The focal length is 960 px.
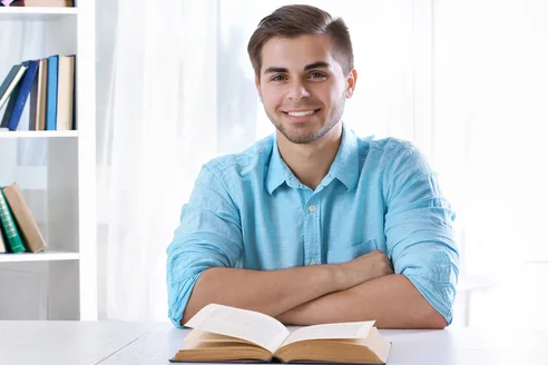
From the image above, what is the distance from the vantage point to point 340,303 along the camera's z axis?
1.90 m

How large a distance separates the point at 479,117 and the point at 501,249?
480 millimetres

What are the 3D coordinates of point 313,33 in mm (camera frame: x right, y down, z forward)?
(90, -339, 2197)

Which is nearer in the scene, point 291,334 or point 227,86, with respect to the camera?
point 291,334

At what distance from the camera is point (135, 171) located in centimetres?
342

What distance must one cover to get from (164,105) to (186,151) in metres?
0.18

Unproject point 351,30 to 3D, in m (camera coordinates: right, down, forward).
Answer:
(0.28, -0.55, 3.46)

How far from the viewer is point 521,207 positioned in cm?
343

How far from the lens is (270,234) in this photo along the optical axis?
2180mm

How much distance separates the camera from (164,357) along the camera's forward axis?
155 cm

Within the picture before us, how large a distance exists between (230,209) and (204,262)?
200 millimetres

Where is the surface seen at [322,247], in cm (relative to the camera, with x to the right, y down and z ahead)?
(11, 15, 218)

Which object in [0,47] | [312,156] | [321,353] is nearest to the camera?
[321,353]

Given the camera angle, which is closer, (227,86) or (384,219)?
(384,219)

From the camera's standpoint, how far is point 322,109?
218 cm

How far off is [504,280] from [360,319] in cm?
167

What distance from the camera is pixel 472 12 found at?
3.43m

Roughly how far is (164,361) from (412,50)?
218cm

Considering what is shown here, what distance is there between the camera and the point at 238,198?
2180 millimetres

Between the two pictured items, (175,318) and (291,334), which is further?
(175,318)

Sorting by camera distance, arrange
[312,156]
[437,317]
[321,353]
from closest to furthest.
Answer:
[321,353]
[437,317]
[312,156]

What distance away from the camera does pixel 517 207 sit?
3.43m

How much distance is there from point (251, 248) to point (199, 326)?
673 millimetres
